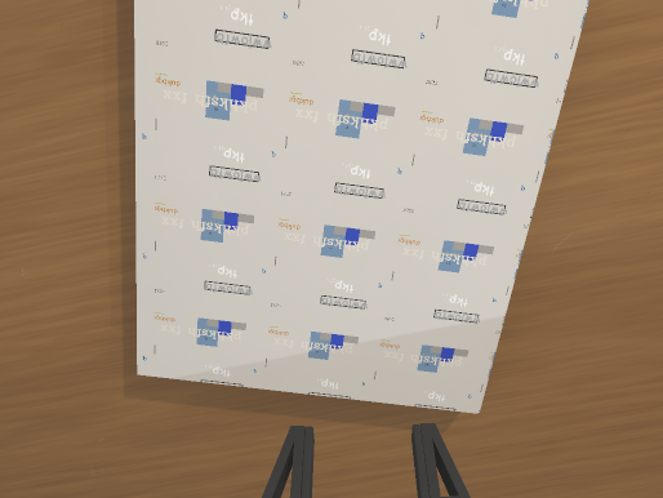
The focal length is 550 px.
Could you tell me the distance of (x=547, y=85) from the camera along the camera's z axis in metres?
0.21

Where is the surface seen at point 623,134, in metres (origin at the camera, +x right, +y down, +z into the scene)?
(0.126, -0.049, 0.235)

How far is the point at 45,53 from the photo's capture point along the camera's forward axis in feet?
0.77

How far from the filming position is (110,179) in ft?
0.82

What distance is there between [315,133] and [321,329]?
3.51 inches

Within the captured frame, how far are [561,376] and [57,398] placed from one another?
0.859ft

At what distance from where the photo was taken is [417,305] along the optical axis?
9.77 inches

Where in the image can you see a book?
(345, 141)

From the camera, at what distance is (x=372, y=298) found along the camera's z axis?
0.813ft

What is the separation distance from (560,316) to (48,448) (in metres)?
0.28

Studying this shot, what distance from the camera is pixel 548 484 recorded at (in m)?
0.30

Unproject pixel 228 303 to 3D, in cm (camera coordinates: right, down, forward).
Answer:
(-4.6, 2.5, 25.1)

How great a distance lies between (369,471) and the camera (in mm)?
303

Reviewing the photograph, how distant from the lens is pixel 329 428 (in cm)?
29.4

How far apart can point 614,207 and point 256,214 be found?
0.527ft
